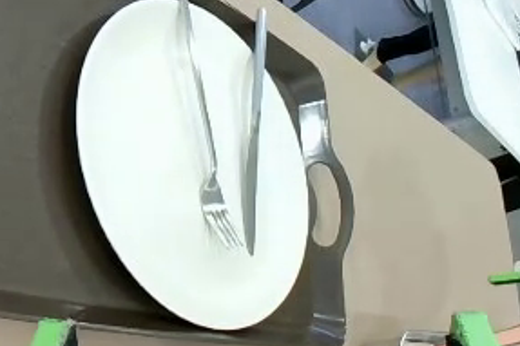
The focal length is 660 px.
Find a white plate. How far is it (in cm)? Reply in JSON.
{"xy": [149, 162], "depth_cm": 45.4}
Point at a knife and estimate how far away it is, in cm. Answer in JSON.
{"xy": [252, 133], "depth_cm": 55.1}
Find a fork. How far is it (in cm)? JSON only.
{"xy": [212, 196], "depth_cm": 49.6}
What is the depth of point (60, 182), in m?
0.399
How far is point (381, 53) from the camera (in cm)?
299.9
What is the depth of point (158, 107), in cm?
47.4
